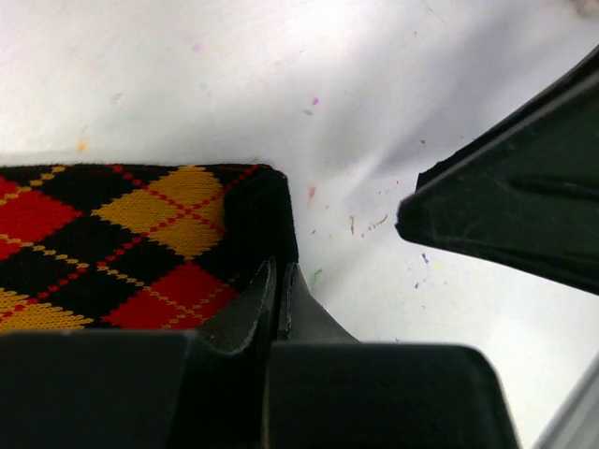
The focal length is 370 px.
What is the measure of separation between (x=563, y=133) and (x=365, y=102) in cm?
10.5

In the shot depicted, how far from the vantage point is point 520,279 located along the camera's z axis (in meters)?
0.239

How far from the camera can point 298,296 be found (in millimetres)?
103

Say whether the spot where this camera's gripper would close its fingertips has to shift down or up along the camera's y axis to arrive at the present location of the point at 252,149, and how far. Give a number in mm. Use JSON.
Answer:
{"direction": "up", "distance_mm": 51}

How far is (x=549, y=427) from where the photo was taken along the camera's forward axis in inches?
10.40

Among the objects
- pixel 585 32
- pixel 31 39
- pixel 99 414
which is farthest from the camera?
pixel 585 32

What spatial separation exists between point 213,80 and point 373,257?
112mm

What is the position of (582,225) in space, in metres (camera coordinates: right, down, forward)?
(0.071, 0.000, 0.091)

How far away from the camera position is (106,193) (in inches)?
5.13

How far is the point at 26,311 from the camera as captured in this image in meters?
0.122

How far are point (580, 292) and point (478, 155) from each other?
243mm

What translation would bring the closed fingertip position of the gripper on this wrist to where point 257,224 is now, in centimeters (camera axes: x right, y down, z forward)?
(-1.1, -1.8, 0.2)

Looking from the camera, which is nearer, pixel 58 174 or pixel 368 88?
pixel 58 174

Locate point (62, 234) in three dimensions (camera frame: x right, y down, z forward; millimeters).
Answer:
(-81, 3, 125)

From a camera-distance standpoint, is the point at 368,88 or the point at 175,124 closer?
the point at 175,124

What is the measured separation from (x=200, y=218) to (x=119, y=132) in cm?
4.3

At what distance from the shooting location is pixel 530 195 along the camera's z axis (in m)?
0.095

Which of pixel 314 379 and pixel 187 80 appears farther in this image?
pixel 187 80

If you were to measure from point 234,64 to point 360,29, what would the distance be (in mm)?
68

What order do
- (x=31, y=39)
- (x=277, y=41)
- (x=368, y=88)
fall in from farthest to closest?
(x=368, y=88) > (x=277, y=41) > (x=31, y=39)

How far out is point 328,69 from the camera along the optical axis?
0.554 ft

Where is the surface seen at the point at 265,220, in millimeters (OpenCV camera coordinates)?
(-14, -3, 153)

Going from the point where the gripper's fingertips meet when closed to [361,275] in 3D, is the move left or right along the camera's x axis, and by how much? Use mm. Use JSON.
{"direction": "right", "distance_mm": 38}

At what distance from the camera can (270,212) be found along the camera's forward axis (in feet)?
0.504

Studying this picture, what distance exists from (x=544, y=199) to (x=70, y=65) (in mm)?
154

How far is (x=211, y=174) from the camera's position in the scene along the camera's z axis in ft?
0.477

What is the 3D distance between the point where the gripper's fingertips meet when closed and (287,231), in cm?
1.9
